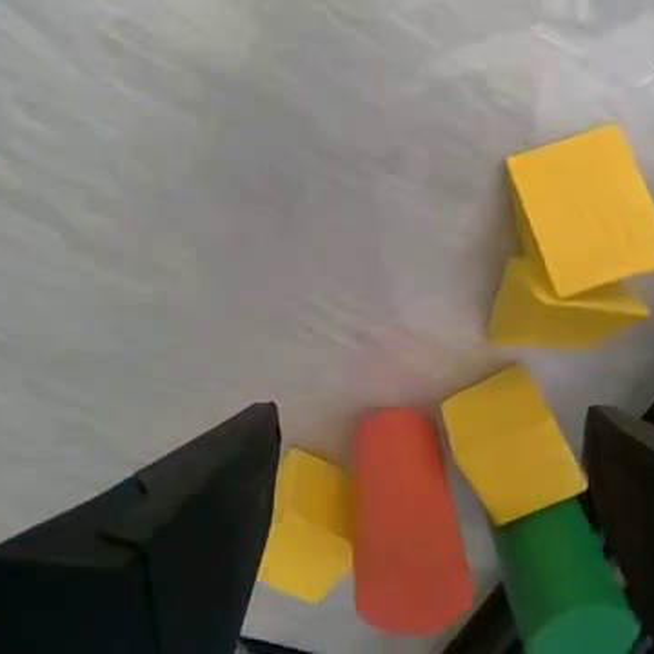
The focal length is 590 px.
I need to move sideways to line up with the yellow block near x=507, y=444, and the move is 2.6 cm right.
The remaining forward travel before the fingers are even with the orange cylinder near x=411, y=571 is 2.5 cm.
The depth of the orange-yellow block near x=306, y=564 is 18.4 cm.
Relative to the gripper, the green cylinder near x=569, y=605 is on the right.
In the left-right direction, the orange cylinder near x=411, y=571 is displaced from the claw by 0.3 cm left.
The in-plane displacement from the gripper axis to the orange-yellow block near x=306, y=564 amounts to 3.5 cm left and 7.7 cm down.
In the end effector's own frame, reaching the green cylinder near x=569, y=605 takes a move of 3.8 cm right, 6.6 cm down and 2.3 cm forward.
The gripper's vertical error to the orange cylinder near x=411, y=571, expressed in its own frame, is 5.6 cm down.
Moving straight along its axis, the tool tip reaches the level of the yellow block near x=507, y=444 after 5.4 cm.
